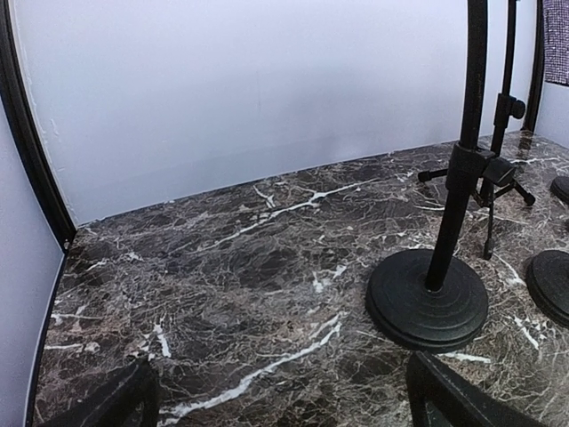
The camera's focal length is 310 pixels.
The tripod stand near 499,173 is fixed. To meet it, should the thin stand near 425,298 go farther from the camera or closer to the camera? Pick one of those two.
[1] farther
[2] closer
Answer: 2
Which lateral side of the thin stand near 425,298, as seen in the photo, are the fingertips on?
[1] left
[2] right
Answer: 1
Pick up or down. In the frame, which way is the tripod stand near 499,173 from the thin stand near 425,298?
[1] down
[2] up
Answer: 2
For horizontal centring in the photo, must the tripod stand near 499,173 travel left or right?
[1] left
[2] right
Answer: 1
